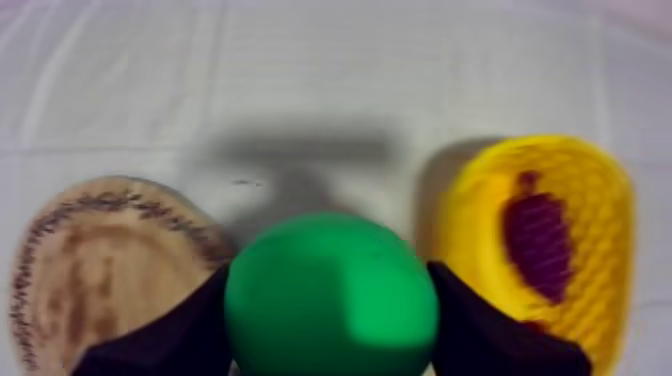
[request] What is the true 3D distance from the surface at (x=80, y=99) to the wooden board seen at (x=99, y=261)? Measure in cm. A rough figure will do.
[reply] Just about 17 cm.
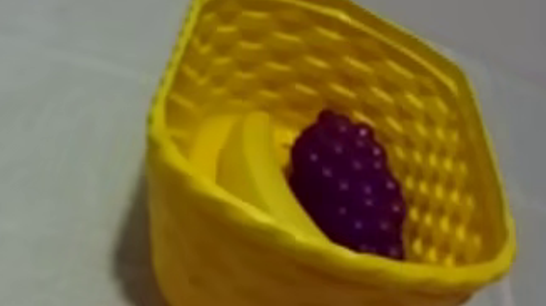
[request] What is the true 3D distance from the banana seen at (x=244, y=166) to the basket seen at (x=269, y=275)? Measure in cm. A rough figure will do.
[reply] Just about 12 cm.
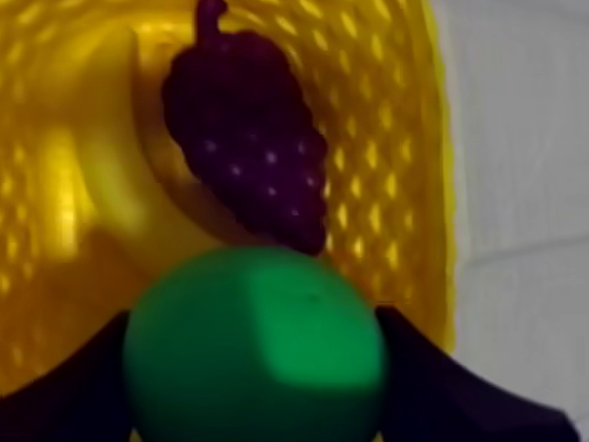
[request] What is the true 3D distance from the yellow banana seen at (x=111, y=171) to the surface at (x=446, y=262)? Measure in cm. A rough figure will do.
[reply] Just about 15 cm.
